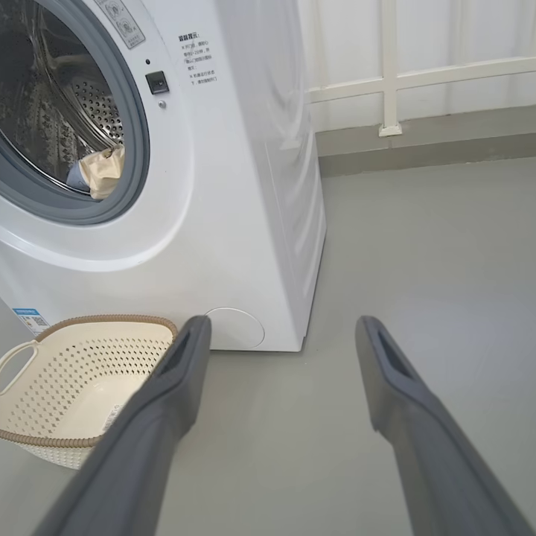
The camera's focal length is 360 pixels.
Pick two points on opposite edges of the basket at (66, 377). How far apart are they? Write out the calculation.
Real span ~ 23.6 cm
Edge pixels: (16, 443), (114, 315)
Span in pixels = sqrt((114 - 16)**2 + (443 - 315)**2) = 161 px
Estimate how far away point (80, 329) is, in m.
0.646
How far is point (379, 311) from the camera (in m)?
0.681
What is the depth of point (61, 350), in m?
0.647
